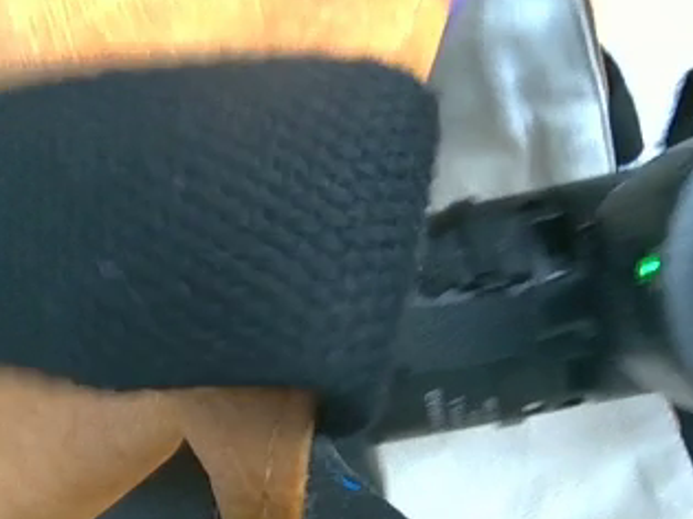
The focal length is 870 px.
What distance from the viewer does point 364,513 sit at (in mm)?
89

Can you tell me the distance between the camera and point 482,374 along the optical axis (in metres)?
0.204

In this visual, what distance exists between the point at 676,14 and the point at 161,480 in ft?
1.443

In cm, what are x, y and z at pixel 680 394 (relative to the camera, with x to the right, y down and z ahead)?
(5.8, 2.4, 15.5)

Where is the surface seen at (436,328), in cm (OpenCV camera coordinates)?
(2.1, 1.6, 20.2)

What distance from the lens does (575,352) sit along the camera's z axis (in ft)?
0.665

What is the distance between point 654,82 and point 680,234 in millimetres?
349

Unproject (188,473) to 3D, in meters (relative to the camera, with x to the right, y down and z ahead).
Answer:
(-0.019, 0.025, 0.099)

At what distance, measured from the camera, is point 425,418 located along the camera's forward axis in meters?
0.211

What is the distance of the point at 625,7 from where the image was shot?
0.454m

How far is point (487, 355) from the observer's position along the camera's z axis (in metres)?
0.202

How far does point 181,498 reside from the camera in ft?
0.300

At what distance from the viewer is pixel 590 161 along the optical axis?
301 millimetres

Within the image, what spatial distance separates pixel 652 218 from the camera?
0.489 ft

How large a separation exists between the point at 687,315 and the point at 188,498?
0.276ft
